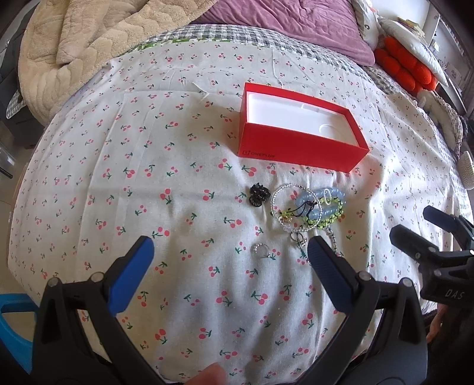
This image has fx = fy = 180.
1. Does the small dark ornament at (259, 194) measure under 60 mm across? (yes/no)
Yes.
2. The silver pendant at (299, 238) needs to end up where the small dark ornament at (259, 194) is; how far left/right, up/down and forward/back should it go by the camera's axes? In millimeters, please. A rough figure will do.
45 left, 50 up and 11 forward
